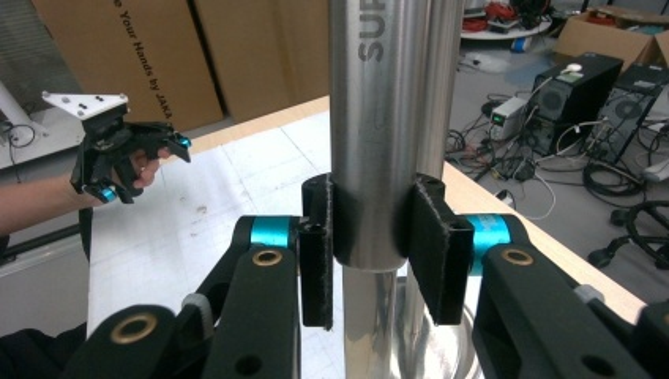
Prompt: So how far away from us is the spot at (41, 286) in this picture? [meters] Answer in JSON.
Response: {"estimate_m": 1.332}

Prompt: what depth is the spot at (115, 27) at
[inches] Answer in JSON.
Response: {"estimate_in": 64.8}

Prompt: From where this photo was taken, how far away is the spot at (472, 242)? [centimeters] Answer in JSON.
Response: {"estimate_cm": 7.4}

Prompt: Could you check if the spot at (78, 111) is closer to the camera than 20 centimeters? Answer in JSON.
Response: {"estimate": false}

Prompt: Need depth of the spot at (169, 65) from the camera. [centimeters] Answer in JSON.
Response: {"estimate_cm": 186.0}

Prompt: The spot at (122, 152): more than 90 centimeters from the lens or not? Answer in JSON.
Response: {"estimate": false}

